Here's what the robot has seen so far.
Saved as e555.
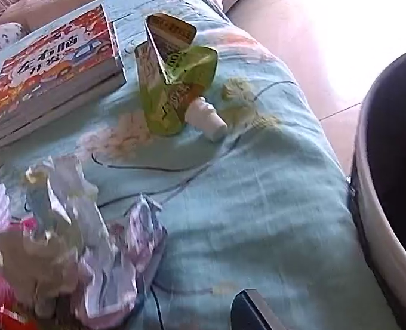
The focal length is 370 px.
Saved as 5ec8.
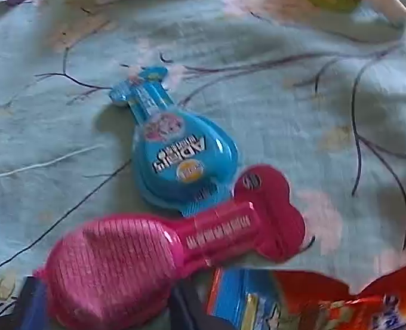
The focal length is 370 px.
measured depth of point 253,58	0.197 m
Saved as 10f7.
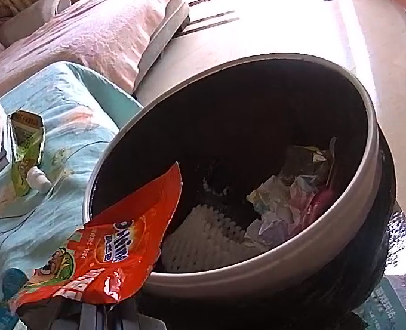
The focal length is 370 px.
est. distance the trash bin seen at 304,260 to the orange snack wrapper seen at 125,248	0.082 m
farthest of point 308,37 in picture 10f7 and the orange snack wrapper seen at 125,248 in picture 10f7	point 308,37 in picture 10f7
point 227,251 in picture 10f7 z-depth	0.255 m
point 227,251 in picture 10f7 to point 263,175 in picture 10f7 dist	0.091 m
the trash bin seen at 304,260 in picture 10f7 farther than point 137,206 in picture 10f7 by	0.026 m
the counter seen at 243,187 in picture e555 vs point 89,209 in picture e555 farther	the counter seen at 243,187 in picture e555
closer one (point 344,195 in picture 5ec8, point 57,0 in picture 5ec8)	point 344,195 in picture 5ec8
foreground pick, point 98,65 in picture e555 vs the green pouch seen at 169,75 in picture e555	the green pouch seen at 169,75 in picture e555
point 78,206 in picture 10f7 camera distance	0.272 m
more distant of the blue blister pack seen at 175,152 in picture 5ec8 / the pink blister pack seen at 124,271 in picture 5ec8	the blue blister pack
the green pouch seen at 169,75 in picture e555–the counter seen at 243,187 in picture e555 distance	0.111 m
